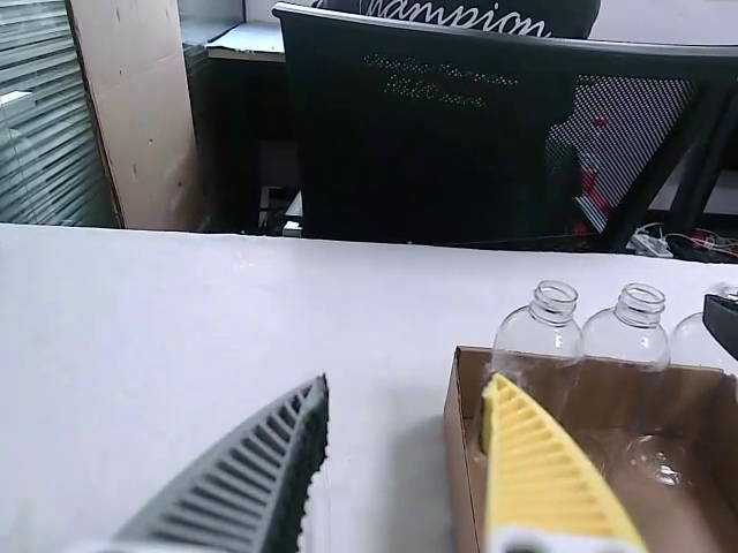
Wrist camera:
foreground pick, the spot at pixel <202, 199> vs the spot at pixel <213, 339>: the spot at pixel <213, 339>
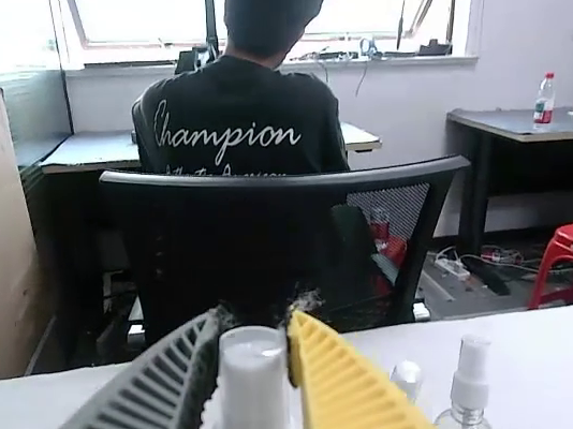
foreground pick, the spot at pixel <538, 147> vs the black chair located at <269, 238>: the black chair located at <269, 238>
